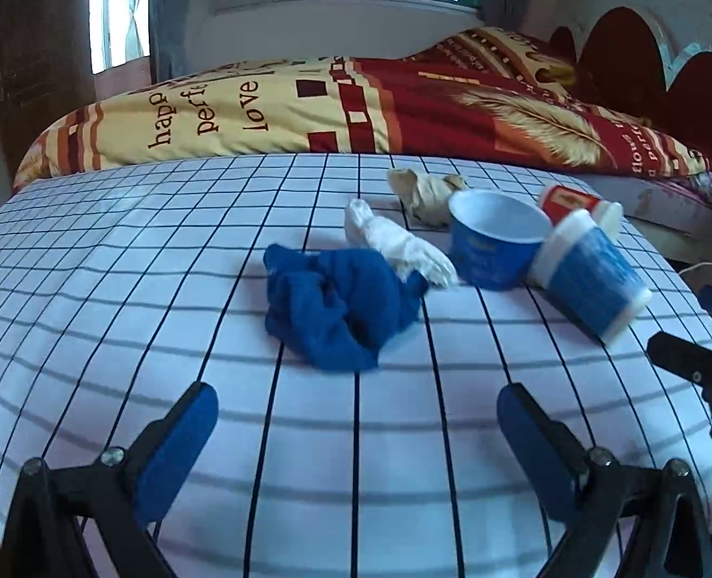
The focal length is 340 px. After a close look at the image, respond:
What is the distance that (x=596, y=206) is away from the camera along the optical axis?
0.240m

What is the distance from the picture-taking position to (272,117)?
45.7 cm

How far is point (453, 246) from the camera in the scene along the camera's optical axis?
24.3 cm

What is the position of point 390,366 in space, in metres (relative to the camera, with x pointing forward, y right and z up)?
(0.186, 0.019, -0.044)

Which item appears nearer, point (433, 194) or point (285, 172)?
point (433, 194)

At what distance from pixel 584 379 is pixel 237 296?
244mm

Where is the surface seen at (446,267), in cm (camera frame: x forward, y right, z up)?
(22.2, 6.2, 1.5)

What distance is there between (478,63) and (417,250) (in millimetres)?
1404

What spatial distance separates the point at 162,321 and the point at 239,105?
15.71 inches

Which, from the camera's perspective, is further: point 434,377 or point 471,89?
point 471,89

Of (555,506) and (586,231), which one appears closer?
(555,506)

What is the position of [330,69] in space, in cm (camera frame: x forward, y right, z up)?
(68.5, -6.1, 53.7)

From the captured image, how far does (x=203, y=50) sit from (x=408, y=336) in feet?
6.922

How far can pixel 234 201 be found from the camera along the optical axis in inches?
13.39

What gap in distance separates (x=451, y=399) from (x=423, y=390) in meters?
0.016

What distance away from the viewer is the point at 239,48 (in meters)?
1.461

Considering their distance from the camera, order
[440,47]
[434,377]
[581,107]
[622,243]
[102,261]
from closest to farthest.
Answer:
[434,377] < [102,261] < [622,243] < [581,107] < [440,47]

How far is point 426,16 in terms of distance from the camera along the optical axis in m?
1.372

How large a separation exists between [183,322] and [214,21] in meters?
2.075

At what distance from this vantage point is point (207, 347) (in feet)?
0.623

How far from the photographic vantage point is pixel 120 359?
0.174 metres

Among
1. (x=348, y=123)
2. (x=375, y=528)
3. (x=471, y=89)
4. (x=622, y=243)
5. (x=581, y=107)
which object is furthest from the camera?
(x=581, y=107)

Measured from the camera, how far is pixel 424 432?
0.154 m
